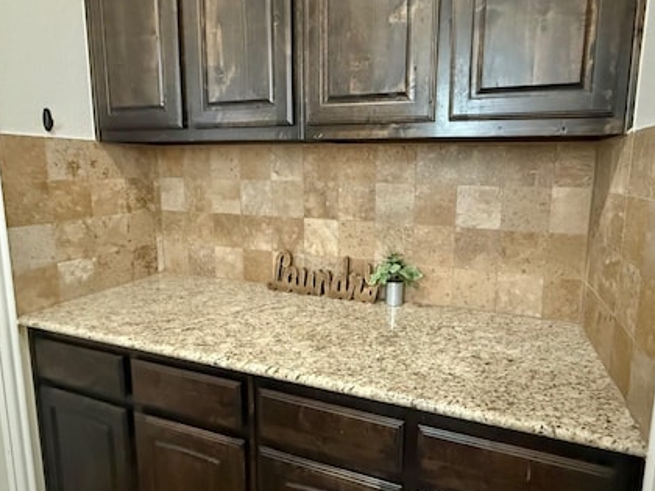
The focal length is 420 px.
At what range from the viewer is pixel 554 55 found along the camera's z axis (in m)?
1.01

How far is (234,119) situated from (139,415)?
3.29ft

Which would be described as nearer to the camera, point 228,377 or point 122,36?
point 228,377

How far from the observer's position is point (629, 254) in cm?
93

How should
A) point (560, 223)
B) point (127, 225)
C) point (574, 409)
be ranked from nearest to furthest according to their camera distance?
point (574, 409)
point (560, 223)
point (127, 225)

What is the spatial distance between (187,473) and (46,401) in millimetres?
640

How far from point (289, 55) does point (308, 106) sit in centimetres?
17

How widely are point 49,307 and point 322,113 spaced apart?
122 cm

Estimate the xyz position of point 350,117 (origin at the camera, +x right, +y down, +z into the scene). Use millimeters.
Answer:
(73, -393, 1269)

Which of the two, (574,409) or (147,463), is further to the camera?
(147,463)

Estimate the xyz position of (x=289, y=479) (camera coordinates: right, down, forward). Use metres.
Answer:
(-0.10, 0.63, 1.20)

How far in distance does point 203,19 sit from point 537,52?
3.49ft

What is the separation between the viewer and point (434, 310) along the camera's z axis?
5.08ft

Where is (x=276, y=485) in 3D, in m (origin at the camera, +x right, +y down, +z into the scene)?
(-0.13, 0.66, 1.22)

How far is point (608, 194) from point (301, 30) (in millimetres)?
1010

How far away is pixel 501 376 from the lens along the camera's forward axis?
1076mm

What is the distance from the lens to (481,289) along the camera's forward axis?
153 cm

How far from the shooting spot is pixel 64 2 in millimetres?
1566

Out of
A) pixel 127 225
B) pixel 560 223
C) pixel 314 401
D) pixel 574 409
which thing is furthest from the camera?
pixel 127 225

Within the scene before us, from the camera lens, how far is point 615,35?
3.10 feet

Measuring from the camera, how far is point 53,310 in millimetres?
1599

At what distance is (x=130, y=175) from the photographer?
191cm

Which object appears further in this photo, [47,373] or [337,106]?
[47,373]
